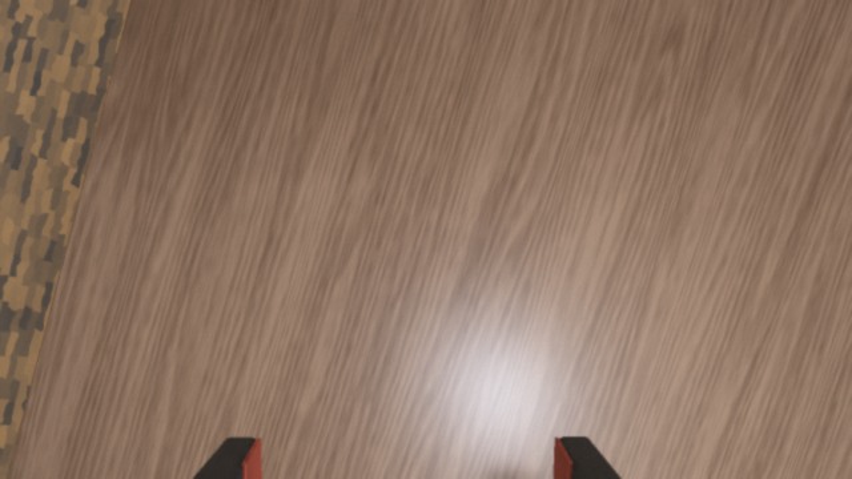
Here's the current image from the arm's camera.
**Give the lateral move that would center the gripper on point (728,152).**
0.21 m right, roughly.

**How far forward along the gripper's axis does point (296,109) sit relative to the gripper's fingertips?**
About 0.21 m.

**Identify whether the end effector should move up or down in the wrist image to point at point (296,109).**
Move up in the image.

